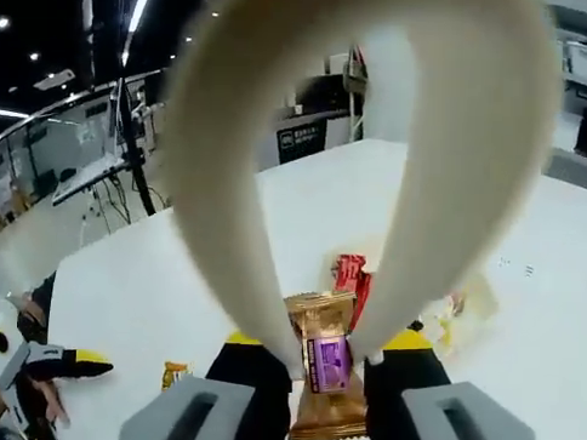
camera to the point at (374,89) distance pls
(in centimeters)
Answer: The camera is 226.0 cm from the point at (374,89).
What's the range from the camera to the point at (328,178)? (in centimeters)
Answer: That's 66.9 cm.
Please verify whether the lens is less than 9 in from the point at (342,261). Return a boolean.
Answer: false
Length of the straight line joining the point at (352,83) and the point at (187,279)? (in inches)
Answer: Best guess: 98.7 in.
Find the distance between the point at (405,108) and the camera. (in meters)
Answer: Its depth is about 2.092 m.
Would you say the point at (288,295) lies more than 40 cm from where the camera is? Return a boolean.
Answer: false
